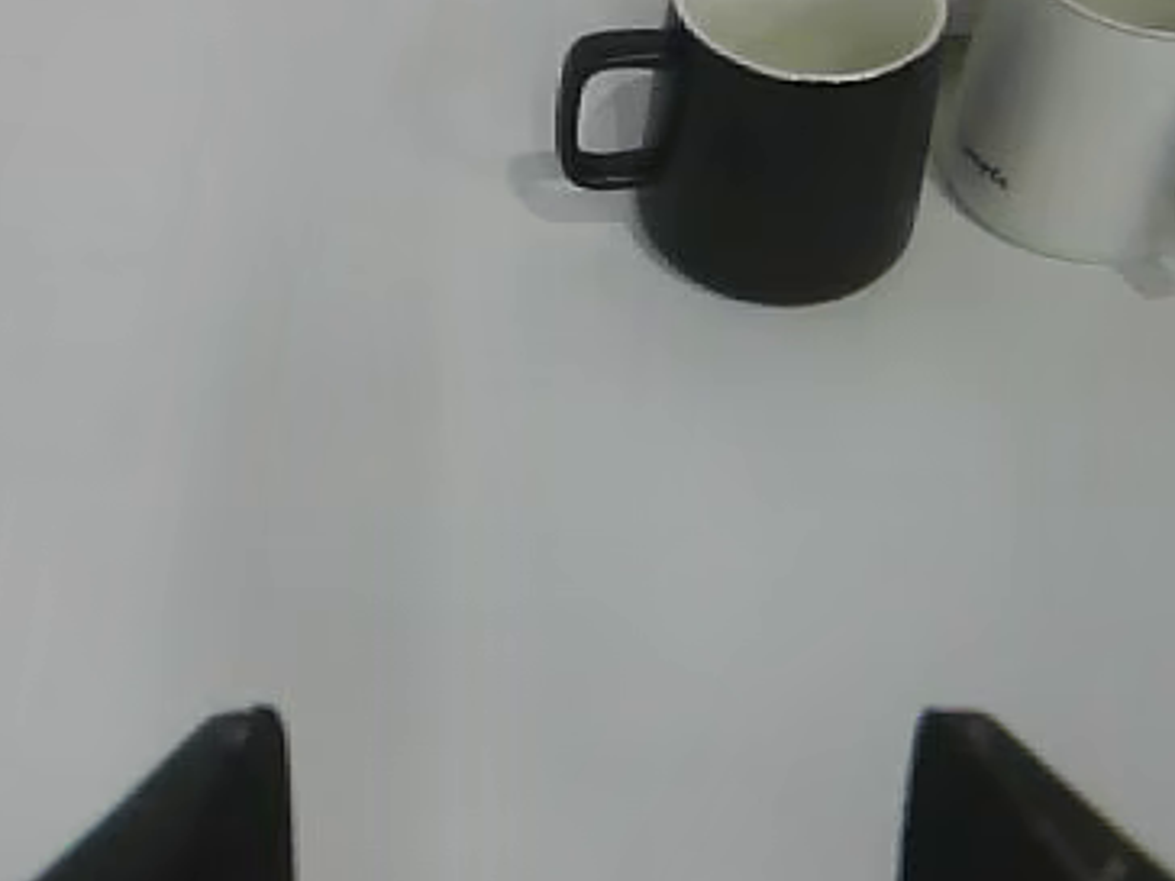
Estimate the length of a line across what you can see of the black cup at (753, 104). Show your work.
Physical size ~ 10.9 cm
Endpoints: (562, 73), (928, 134)
Size in the image = sqrt((928 - 562)**2 + (134 - 73)**2) = 371 px
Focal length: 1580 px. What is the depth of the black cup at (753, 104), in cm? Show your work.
Depth = focal length * physical size / size in the image = 1580 * 10.9 / 371 = 46.4 cm
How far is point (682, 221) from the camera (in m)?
0.479
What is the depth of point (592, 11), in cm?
59.8
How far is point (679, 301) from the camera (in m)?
0.488
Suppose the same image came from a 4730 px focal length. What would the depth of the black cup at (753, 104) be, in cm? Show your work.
Depth = focal length * physical size / size in the image = 4730 * 10.9 / 371 = 139.0 cm
